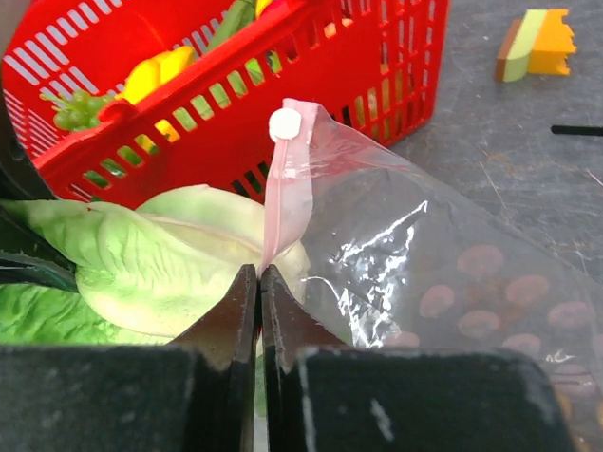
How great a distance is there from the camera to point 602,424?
0.968ft

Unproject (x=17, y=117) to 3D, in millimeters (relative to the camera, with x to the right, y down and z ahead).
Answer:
(-320, -123, 433)

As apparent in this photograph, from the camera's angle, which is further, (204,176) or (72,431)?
(204,176)

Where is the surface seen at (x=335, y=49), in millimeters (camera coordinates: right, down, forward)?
(26, -137, 321)

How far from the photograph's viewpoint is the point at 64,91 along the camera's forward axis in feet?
1.63

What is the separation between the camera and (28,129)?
1.442 feet

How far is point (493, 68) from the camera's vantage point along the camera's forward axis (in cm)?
49.3

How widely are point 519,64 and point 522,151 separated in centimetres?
10.4

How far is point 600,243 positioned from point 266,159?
0.29 m

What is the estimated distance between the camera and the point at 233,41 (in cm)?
26.5

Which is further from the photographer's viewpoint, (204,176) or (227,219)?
(204,176)

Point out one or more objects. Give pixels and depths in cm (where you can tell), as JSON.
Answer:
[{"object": "clear zip-top bag", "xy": [452, 282]}, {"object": "lettuce", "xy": [148, 254], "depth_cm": 15.5}]

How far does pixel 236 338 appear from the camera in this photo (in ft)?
0.27

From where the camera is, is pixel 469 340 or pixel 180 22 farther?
pixel 180 22

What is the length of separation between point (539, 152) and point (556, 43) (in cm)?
12.1

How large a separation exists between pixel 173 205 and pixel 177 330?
59mm

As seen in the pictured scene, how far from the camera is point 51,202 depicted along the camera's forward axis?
0.15 meters

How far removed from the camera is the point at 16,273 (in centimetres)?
16.3
